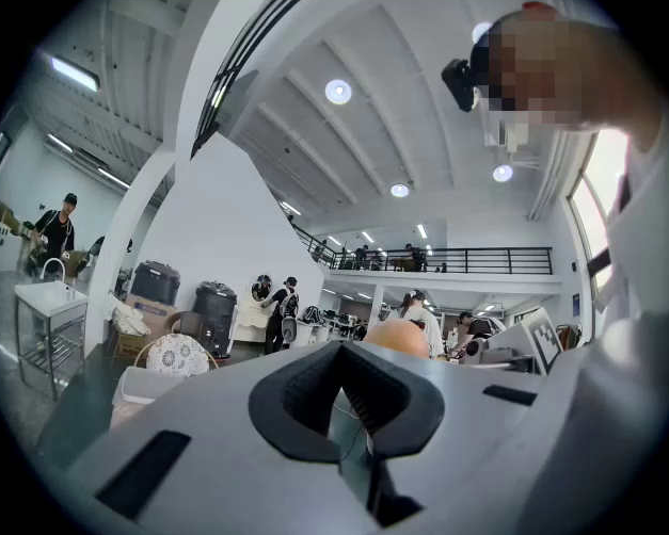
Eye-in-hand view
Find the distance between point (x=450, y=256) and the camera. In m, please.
4.49 m.

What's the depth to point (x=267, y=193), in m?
3.14 m.

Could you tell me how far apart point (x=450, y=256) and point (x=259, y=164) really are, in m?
7.69 m.

